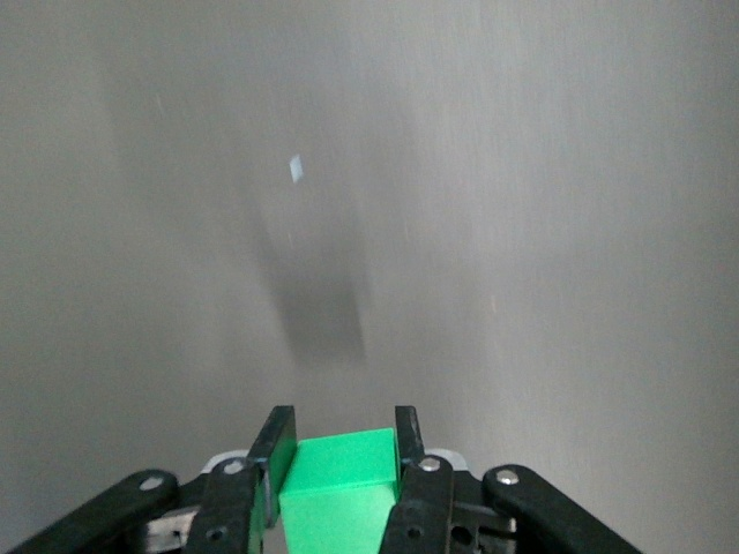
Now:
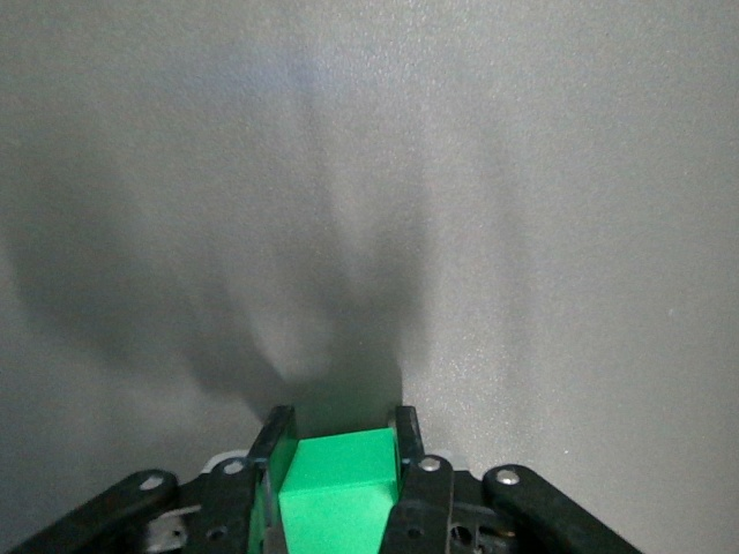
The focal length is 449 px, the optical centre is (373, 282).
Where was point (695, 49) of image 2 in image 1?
out of view
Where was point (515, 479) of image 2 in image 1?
on the gripper
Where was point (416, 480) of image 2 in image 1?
on the gripper
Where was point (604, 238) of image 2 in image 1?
out of view
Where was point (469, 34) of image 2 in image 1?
out of view
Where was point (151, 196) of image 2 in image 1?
out of view
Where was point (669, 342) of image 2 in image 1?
out of view
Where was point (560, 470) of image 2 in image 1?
out of view
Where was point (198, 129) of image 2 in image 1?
out of view
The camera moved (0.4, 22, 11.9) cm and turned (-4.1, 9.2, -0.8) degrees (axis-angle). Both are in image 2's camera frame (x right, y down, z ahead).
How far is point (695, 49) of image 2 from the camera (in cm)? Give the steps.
Match in image 1: out of view, so can't triangulate
Depth ≈ 14.5 cm
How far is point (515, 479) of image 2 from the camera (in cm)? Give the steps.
Match in image 1: it moves with the camera, so can't triangulate
Depth ≈ 10.7 cm
